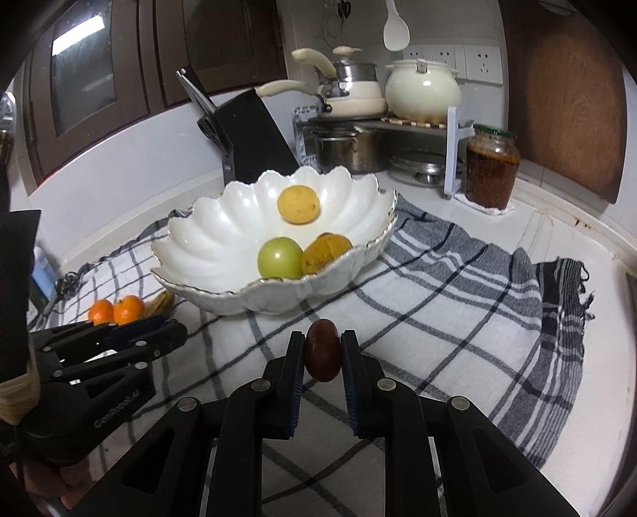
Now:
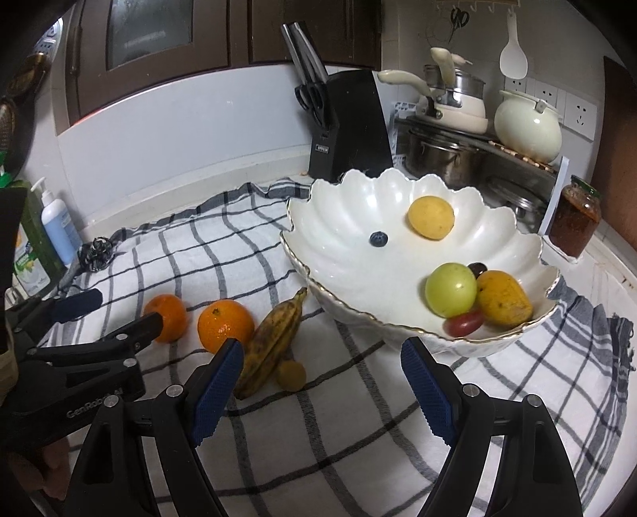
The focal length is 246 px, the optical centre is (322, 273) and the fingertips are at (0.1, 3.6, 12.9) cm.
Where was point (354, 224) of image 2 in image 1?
[235, 226]
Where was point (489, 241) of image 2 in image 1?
[358, 211]
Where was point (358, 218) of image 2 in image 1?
[239, 221]
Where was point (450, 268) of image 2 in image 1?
[273, 242]
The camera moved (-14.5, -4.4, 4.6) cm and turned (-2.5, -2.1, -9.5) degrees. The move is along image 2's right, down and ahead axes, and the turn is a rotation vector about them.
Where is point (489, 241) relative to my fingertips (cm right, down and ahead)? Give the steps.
Match in image 1: (358, 211)
Lens distortion: too large to triangulate
Depth by eye ~ 26.4 cm
Right of the camera ~ 21.8 cm
Down from the camera ~ -4.1 cm
From the fingertips = (right, down, depth) - fingertips = (21.8, -4.1, 26.4) - (0.1, 3.6, 12.9) = (21.7, -7.7, 13.5) cm
Between the fingers? no
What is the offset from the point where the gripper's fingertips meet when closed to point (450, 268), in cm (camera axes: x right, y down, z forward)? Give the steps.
Match in image 1: (273, 242)
Lens distortion: too large to triangulate
Depth by eye ~ 19.0 cm
Right of the camera ~ 11.0 cm
Down from the camera ~ -0.4 cm
From the fingertips = (right, down, depth) - fingertips = (11.0, -0.4, 19.0) - (0.1, 3.6, 12.9) = (10.9, -4.0, 6.1) cm
Between the fingers? no
